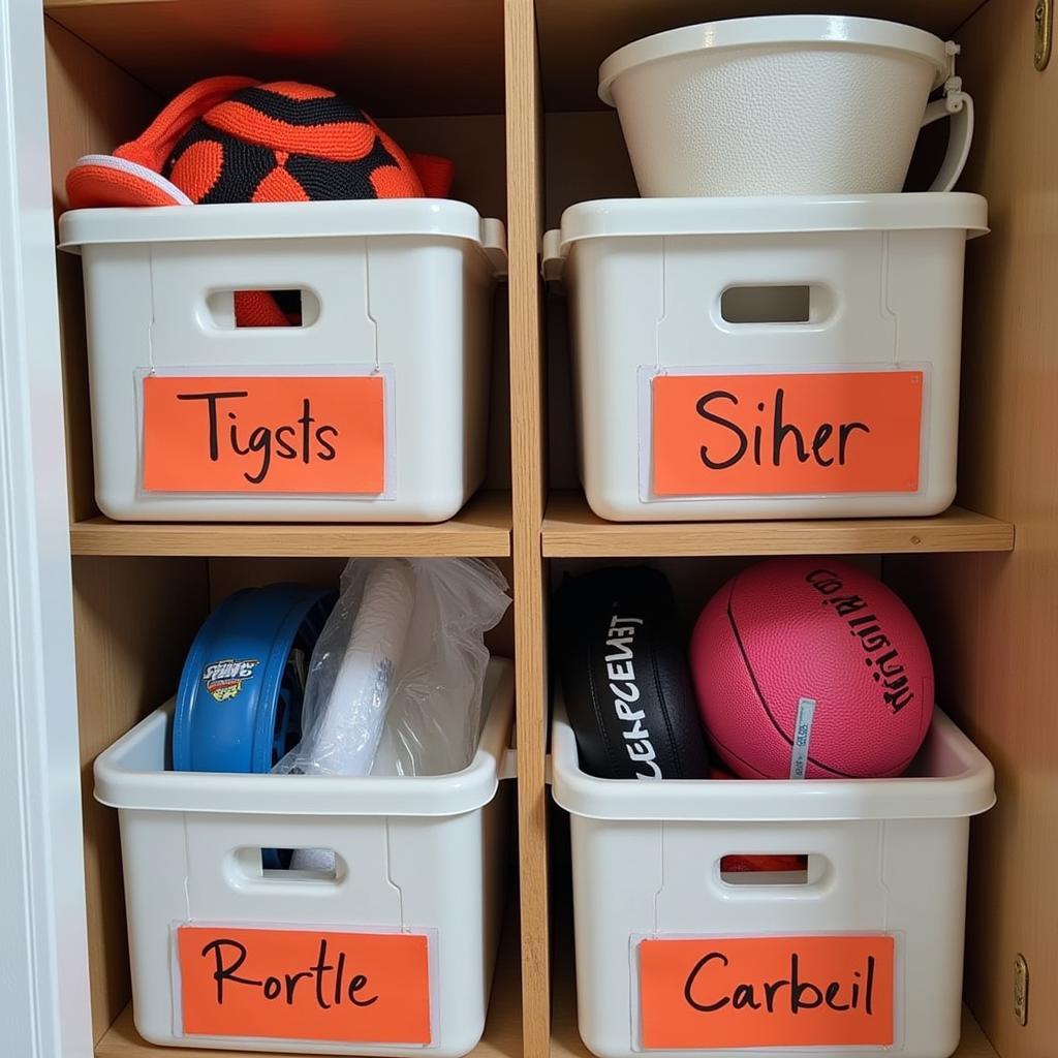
estimated width of the white plastic bin at (342, 342) - 1 foot
